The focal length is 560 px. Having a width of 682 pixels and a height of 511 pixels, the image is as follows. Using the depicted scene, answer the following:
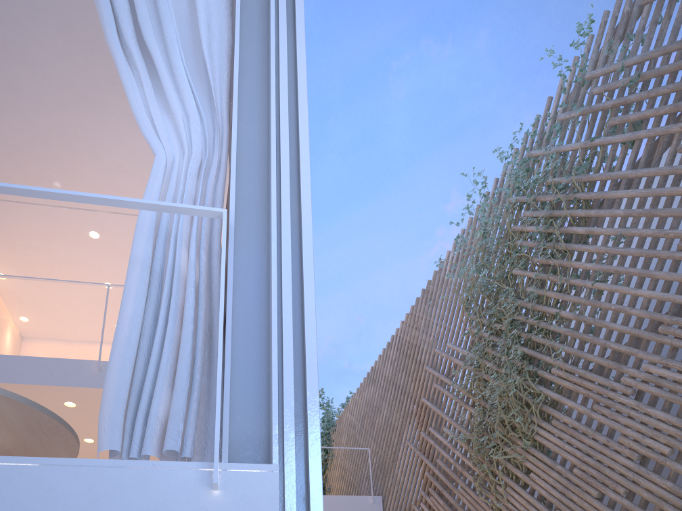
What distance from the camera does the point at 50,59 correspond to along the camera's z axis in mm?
2986

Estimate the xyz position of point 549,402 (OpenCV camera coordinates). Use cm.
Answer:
(109, 72, 287)

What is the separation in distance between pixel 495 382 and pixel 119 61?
8.17 feet

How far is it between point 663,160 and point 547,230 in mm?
1795

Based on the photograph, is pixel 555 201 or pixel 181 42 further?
pixel 555 201

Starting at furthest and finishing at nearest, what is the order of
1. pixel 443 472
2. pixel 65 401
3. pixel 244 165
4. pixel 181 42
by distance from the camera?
1. pixel 443 472
2. pixel 65 401
3. pixel 181 42
4. pixel 244 165

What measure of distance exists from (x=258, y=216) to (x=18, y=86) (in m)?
2.31

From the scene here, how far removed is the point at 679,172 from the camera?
8.29ft

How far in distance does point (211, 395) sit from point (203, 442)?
10 centimetres

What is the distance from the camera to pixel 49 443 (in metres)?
1.43

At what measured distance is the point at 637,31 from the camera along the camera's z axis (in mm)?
3149

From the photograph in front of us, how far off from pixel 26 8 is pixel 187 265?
212 centimetres

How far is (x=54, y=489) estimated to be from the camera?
74 centimetres

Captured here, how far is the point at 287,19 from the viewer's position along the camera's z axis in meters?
1.65

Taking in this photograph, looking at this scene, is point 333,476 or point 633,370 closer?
point 633,370

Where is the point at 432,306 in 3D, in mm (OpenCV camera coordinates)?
(731, 391, 4669)

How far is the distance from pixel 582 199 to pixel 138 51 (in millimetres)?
2251

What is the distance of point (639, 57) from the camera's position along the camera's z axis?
2.98m

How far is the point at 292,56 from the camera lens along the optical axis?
1.56 meters

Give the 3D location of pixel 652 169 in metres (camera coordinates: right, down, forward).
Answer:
(1.31, -0.33, 2.67)

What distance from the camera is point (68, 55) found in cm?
298

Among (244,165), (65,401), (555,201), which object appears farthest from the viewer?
(555,201)

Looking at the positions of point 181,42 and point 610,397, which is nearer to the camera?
point 181,42
